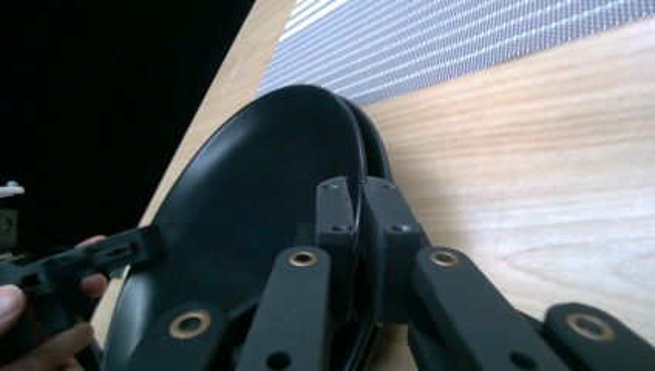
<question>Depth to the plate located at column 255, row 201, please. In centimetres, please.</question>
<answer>22.0</answer>
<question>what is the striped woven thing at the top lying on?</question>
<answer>it's lying on a light wooden table.</answer>
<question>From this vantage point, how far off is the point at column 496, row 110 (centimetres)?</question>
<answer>15.6</answer>
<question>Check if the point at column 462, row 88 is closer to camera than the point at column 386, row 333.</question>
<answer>no</answer>
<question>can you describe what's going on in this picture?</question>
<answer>a black gripper is holding the rim of one of two dark plates over a light wood table with a grey striped placemat, while a hand holds another black device on the left.</answer>
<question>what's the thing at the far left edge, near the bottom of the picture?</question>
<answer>a hand holding a black device</answer>
